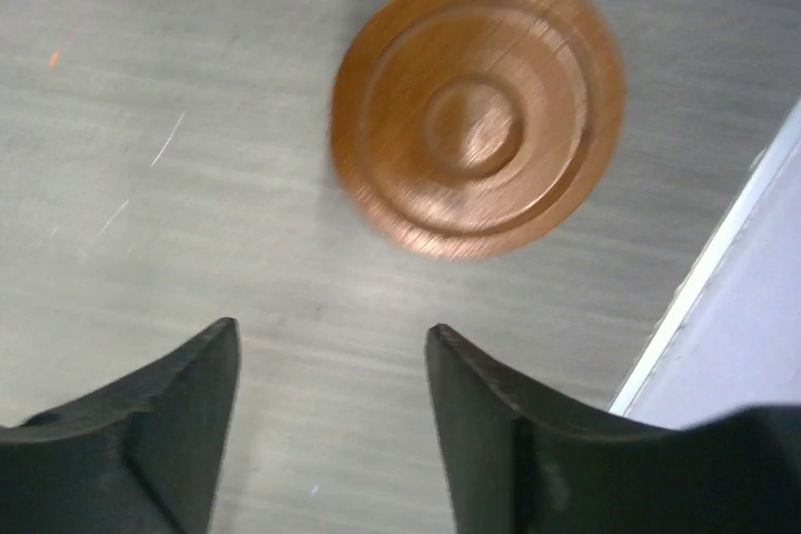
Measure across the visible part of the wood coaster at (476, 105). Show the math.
Actual span: about 10.8 cm
Edge pixels: (330, 129), (619, 129)
Apparent span = 619 - 330 = 289 px
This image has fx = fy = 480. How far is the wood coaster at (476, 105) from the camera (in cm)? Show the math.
Distance = focal length * actual span / apparent span = 480 * 10.8 / 289 = 17.9 cm
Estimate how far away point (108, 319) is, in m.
0.26
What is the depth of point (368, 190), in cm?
19.8
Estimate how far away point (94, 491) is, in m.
0.06
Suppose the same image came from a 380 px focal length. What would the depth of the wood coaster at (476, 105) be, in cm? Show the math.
Distance = focal length * actual span / apparent span = 380 * 10.8 / 289 = 14.2 cm
